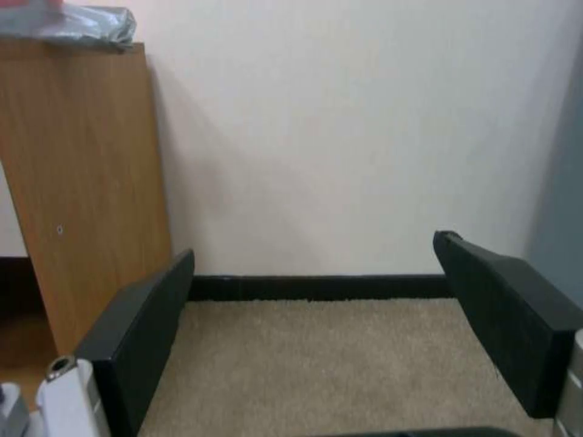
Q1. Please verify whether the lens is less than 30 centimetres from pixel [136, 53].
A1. no

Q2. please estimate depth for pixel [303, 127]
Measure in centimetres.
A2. 60.3 centimetres

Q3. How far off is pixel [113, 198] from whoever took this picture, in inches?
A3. 17.4 inches

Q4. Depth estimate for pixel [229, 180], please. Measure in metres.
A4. 0.636 metres

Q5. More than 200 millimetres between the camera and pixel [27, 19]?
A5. yes

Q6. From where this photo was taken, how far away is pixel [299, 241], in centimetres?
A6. 68.5 centimetres

